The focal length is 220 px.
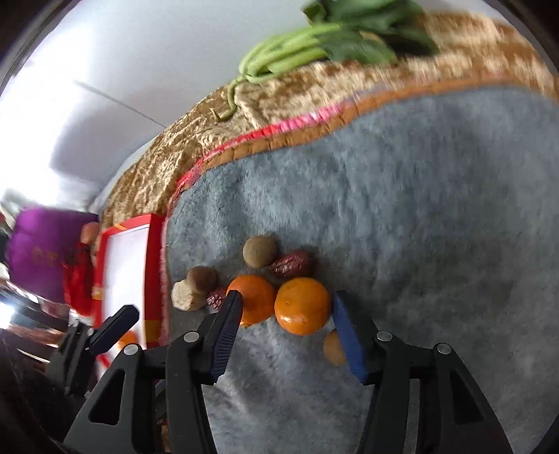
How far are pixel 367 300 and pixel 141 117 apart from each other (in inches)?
15.84

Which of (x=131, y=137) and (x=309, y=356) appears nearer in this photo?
(x=309, y=356)

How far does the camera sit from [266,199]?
0.14 meters

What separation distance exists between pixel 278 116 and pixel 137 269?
261 mm

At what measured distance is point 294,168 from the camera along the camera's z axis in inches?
5.26

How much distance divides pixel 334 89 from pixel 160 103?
0.869ft

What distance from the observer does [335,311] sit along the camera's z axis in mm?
106

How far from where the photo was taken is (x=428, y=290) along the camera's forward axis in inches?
3.57

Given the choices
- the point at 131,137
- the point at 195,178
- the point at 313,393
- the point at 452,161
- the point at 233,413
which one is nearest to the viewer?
the point at 452,161

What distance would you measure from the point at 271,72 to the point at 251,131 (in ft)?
0.28

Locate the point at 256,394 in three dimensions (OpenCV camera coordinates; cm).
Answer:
(-2.2, 11.5, 13.0)

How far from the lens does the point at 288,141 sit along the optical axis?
0.14m

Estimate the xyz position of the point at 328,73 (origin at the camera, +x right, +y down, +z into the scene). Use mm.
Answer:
(39, -151, 148)

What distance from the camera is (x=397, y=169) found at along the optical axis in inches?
3.76

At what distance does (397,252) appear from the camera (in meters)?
0.10

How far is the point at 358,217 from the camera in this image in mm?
115

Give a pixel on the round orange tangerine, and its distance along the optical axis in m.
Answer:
[302,306], 0.109 m

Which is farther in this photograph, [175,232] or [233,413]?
[175,232]
